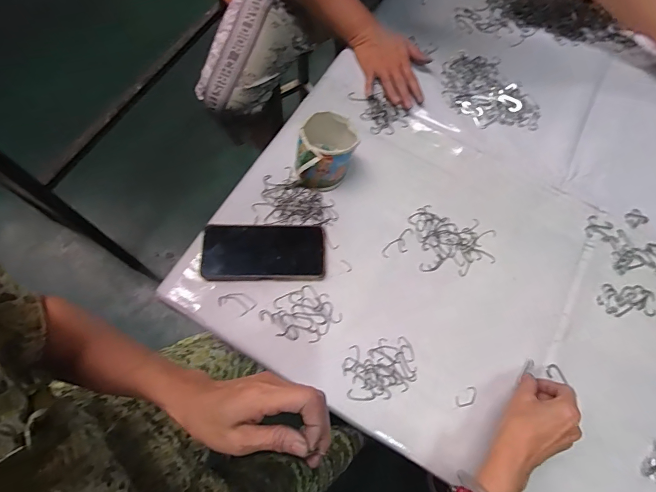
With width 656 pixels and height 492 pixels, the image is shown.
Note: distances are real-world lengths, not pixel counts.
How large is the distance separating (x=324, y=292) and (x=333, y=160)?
0.183m

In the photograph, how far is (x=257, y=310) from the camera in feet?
1.647

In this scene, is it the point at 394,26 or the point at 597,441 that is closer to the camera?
the point at 597,441

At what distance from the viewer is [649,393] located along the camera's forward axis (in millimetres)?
486

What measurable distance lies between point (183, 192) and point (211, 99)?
0.835 metres

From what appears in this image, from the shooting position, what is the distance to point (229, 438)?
0.290 metres

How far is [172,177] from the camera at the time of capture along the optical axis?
1.561 metres

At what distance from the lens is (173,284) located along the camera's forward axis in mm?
503

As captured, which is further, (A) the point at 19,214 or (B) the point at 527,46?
(A) the point at 19,214

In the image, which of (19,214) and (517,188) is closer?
(517,188)

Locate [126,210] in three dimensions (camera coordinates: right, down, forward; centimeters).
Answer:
(-77.5, -13.7, 146.0)

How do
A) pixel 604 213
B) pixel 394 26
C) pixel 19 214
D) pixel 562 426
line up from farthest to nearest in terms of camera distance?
1. pixel 19 214
2. pixel 394 26
3. pixel 604 213
4. pixel 562 426

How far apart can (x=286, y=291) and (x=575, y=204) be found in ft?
1.527

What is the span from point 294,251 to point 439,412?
276 mm

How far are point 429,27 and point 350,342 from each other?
60.5 centimetres

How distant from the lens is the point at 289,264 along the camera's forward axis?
52.3 centimetres

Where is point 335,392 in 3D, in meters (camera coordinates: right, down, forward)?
(0.009, 0.181, 0.469)

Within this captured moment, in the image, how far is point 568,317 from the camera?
518mm

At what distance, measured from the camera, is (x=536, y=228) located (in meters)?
0.570

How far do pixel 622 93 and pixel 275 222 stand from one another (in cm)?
65.3

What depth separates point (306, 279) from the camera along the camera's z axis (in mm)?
520

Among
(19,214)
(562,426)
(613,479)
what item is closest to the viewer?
(562,426)

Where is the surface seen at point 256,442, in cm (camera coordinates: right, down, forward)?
(-5.5, 15.0, 29.1)
